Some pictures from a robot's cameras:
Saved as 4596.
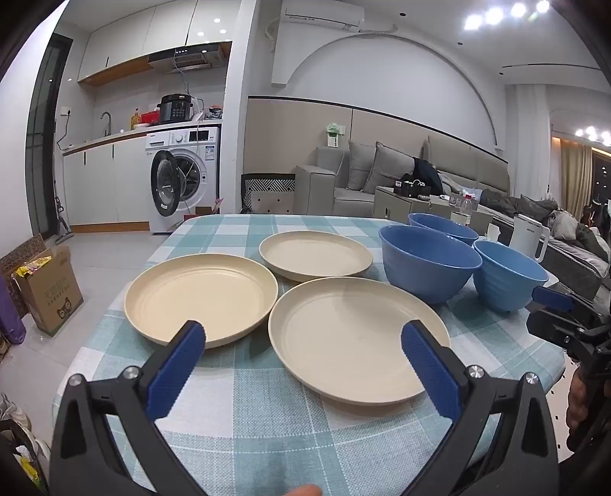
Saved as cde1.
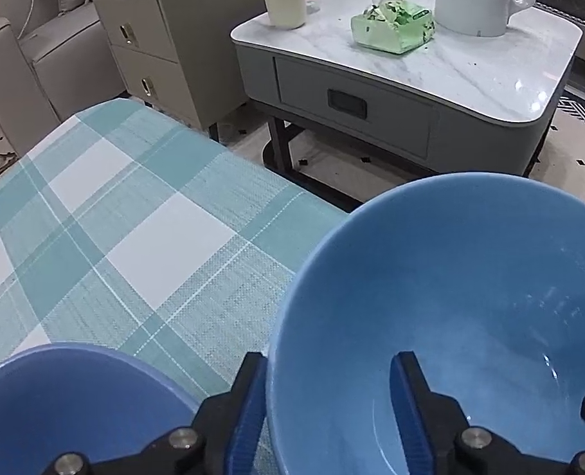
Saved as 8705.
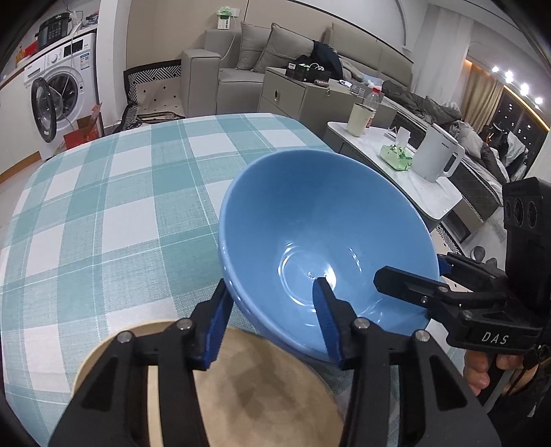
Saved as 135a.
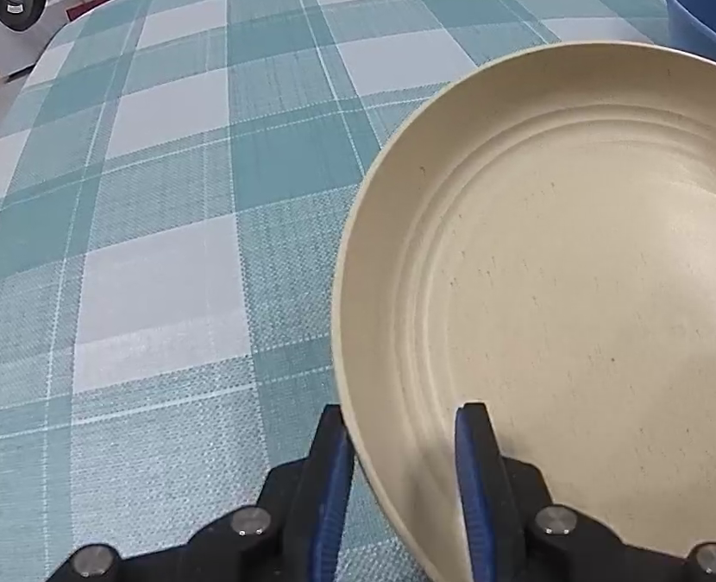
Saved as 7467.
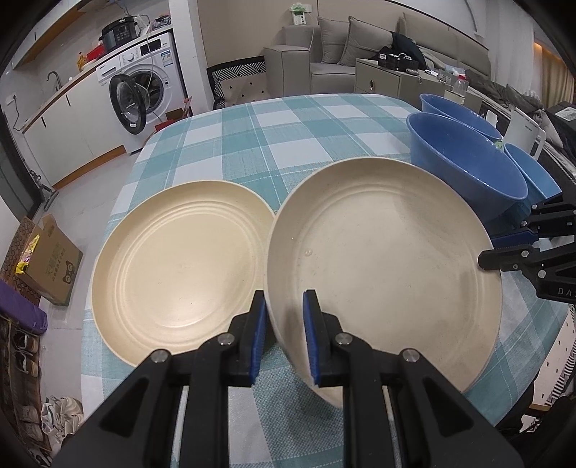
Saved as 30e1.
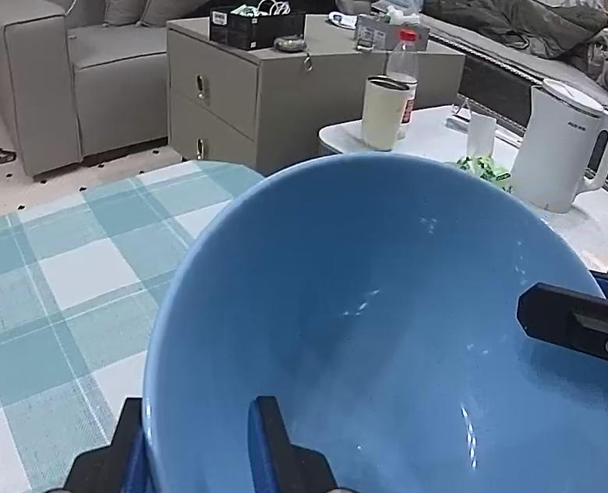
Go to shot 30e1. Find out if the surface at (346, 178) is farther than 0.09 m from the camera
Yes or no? yes
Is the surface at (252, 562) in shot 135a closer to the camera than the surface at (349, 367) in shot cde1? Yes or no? yes
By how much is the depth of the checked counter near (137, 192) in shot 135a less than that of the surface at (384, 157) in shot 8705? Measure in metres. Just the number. 0.42
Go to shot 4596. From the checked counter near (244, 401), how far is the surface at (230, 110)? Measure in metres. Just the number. 1.80
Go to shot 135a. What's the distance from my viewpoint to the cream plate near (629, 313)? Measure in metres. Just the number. 0.14
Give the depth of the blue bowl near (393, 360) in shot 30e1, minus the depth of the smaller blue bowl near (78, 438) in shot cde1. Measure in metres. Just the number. 0.05
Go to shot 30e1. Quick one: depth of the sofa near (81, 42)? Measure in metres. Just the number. 1.37
